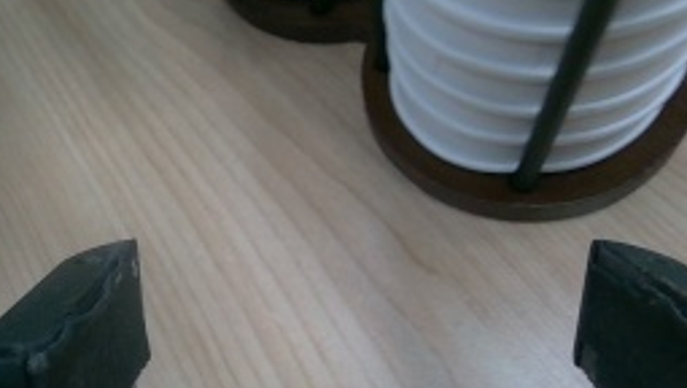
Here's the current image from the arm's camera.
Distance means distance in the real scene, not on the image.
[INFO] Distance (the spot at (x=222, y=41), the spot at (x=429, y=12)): 11.9 cm.
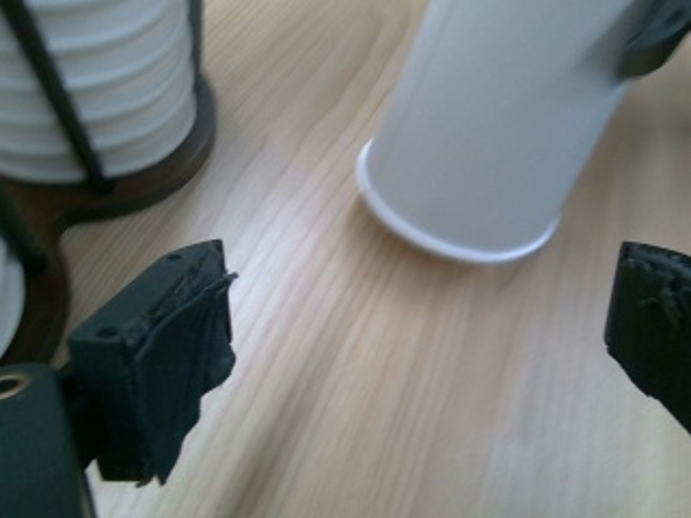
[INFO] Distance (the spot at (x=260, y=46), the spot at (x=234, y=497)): 21.9 cm.
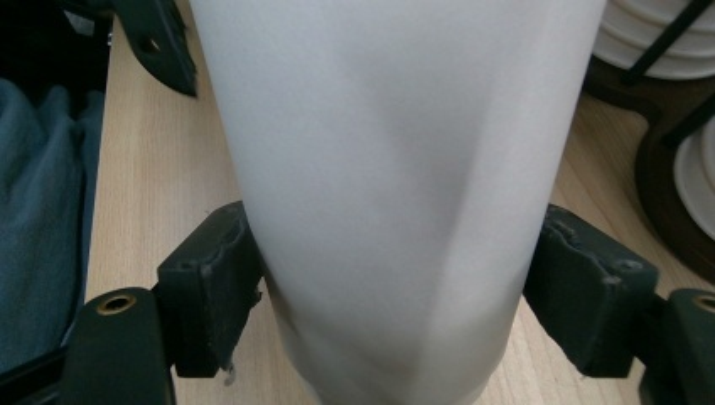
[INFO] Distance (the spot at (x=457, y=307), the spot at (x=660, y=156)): 16.0 cm.
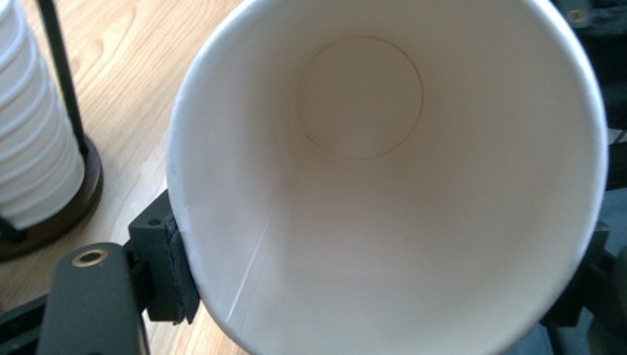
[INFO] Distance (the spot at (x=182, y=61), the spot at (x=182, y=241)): 29.0 cm.
